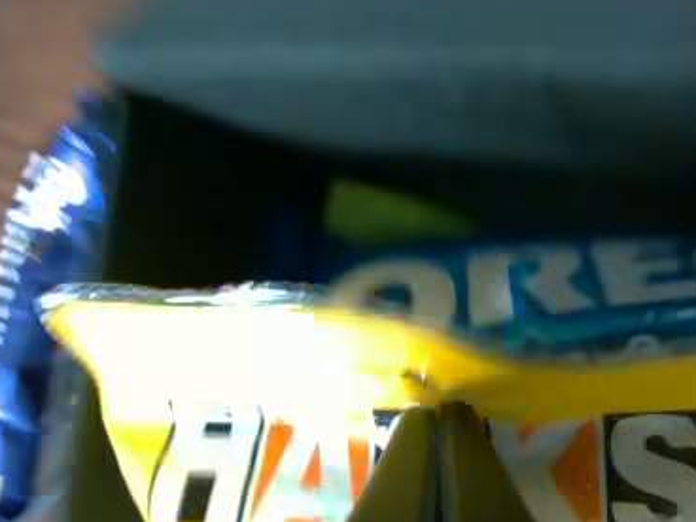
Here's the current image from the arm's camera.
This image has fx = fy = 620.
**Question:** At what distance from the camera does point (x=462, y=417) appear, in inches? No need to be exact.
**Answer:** Around 3 in.

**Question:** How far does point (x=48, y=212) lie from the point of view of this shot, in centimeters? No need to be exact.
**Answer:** About 20 cm from the camera.

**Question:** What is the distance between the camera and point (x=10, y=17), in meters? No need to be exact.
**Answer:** Looks like 0.26 m.

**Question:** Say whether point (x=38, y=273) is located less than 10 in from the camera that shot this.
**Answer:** Yes

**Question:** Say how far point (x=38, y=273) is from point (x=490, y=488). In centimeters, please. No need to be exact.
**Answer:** It comes to 17 cm.

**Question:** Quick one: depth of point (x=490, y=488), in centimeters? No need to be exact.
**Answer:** 7 cm from the camera.

